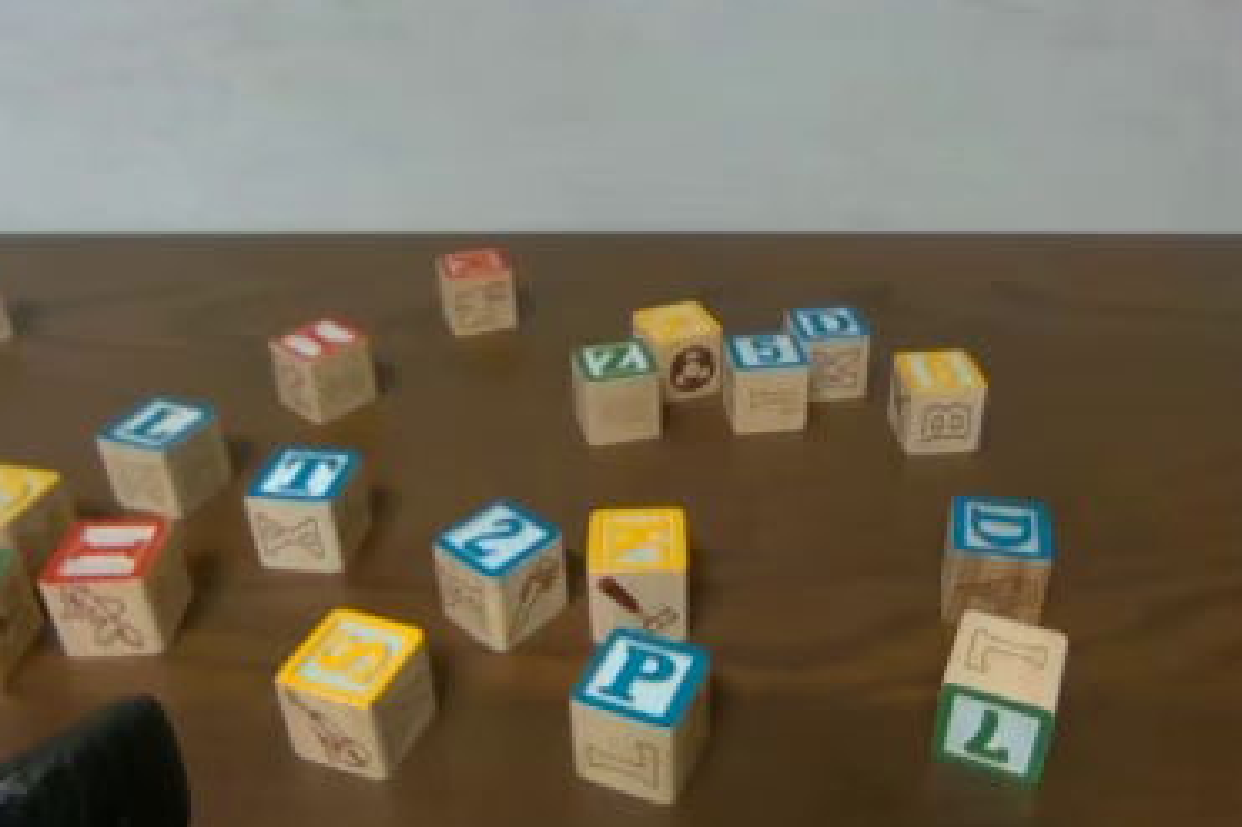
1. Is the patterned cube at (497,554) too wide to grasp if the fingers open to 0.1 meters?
No.
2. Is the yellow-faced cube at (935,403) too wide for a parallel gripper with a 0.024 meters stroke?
Yes.
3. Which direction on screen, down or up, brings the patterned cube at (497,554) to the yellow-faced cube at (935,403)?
Up.
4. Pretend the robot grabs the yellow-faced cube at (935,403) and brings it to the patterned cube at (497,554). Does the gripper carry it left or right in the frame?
Left.
